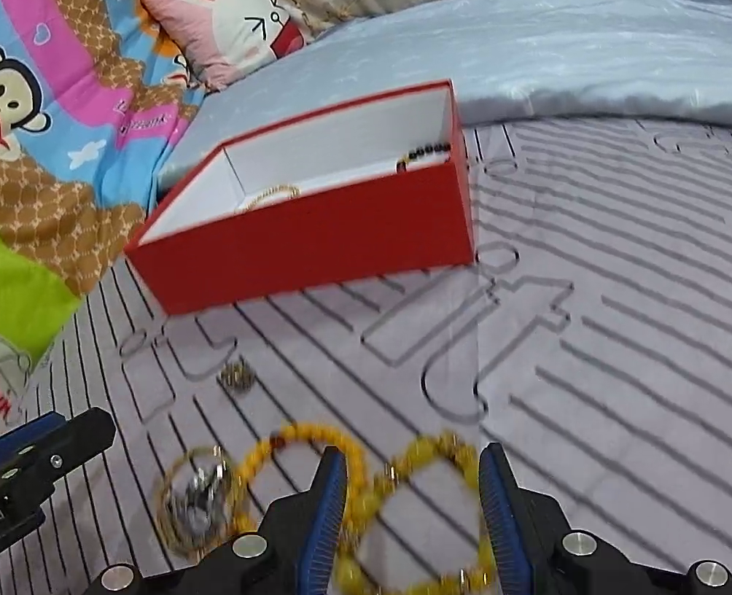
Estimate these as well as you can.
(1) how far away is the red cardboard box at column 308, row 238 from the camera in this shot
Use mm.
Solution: 257
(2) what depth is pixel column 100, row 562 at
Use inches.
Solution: 7.0
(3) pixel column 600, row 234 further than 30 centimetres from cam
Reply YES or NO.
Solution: NO
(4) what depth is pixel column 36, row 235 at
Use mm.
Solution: 443
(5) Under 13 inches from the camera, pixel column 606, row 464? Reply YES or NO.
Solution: YES
